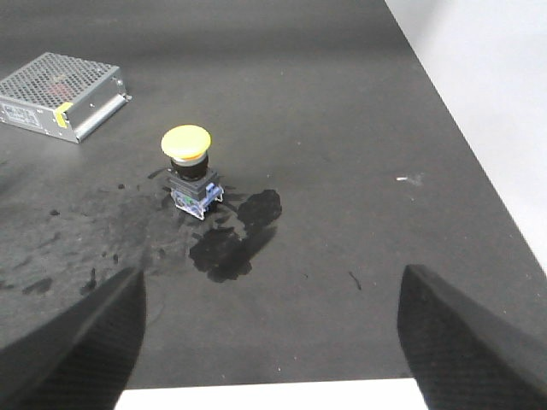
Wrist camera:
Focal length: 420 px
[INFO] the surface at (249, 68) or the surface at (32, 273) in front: the surface at (32, 273)
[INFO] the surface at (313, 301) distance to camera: 31.6 cm
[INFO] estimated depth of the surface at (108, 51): 60.7 cm
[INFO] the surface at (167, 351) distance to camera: 29.1 cm
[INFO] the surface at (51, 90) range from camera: 46.1 cm
